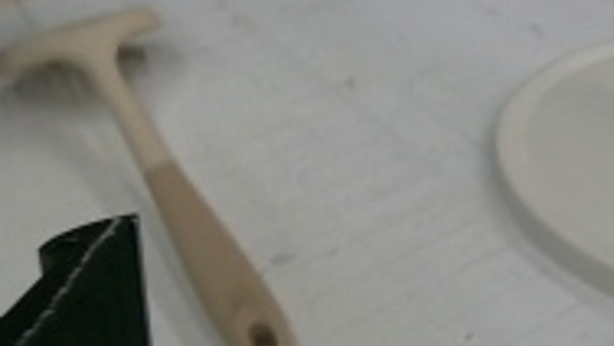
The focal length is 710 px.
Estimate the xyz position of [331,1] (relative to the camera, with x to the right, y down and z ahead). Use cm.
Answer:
(1.7, -11.7, 49.7)

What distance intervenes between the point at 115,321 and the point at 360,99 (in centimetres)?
30.3

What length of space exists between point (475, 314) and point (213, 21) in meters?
0.321

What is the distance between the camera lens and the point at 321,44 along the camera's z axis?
44.5cm

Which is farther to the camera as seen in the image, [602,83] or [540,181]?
[602,83]

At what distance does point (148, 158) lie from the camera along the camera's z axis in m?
0.338

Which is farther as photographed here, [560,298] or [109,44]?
[109,44]

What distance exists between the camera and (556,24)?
42.3 centimetres

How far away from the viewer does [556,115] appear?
1.057ft

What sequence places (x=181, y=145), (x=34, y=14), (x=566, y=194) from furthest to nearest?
(x=34, y=14) → (x=181, y=145) → (x=566, y=194)

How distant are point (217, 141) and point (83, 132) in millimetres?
82

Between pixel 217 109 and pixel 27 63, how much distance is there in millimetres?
128

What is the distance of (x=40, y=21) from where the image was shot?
546mm

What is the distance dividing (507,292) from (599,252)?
0.115ft

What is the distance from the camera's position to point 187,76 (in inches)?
17.07

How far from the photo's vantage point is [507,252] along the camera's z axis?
0.270 meters

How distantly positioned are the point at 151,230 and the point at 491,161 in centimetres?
15.5

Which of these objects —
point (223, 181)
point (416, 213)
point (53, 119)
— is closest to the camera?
point (416, 213)

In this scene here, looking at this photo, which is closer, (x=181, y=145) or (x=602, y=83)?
(x=602, y=83)

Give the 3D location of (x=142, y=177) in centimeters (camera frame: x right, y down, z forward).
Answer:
(-7.9, 0.3, 34.6)

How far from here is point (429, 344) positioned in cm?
23.9

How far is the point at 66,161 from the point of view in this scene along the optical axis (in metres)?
0.373

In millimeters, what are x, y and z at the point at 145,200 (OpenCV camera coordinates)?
(-75, 13, 333)
